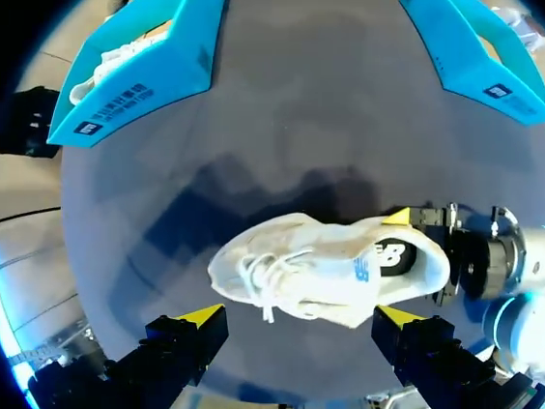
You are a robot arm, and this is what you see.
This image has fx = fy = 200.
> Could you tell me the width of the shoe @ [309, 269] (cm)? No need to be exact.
10 cm
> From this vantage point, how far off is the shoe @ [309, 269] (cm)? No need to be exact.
19 cm
